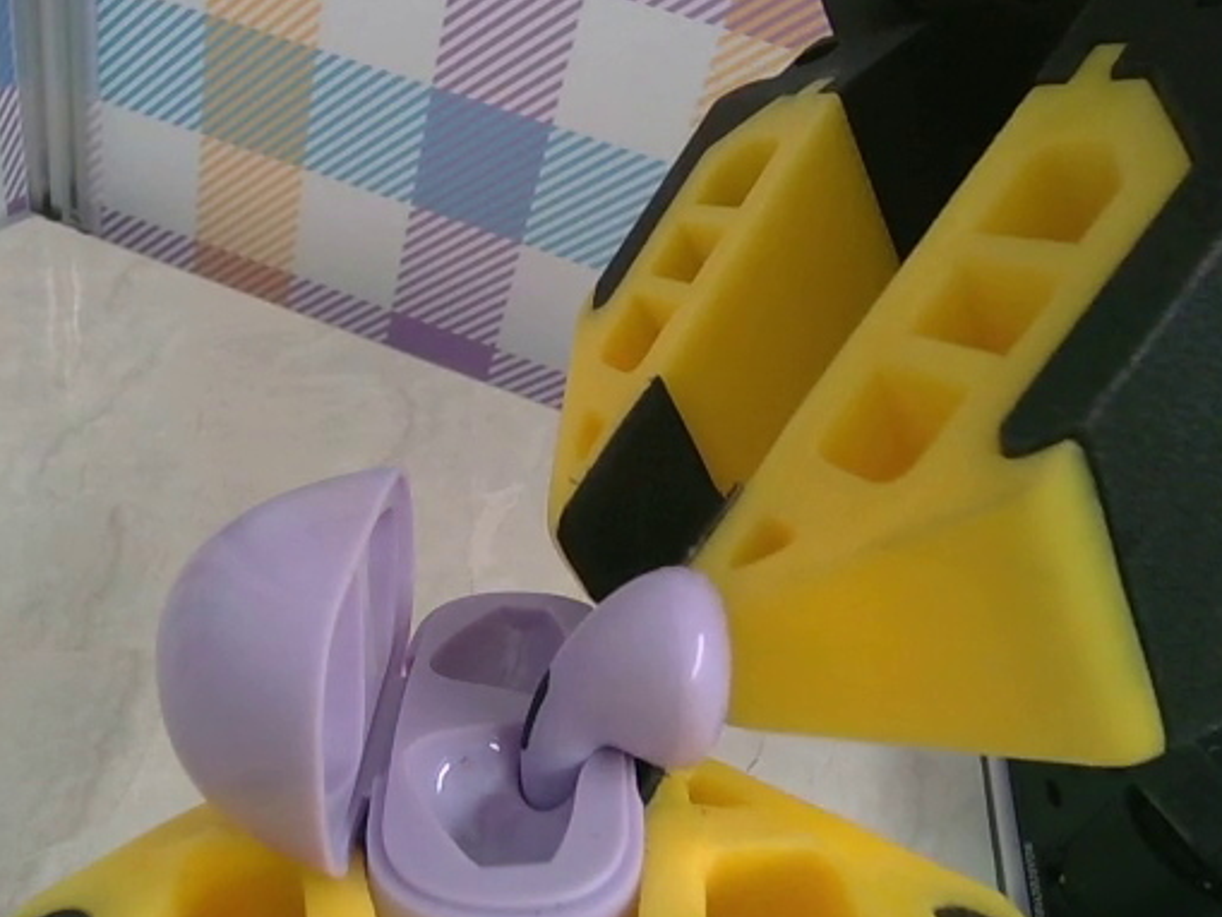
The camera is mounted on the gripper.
- Starting at the lilac earbud seen at 637,682 and applying the offset to the lid seen at 284,630 twice, on which side of the lid seen at 284,630 do you land, left or right?
- left
- After turning this image a quarter turn clockwise, is the lid seen at 284,630 below or above the lilac earbud seen at 637,682?
- above
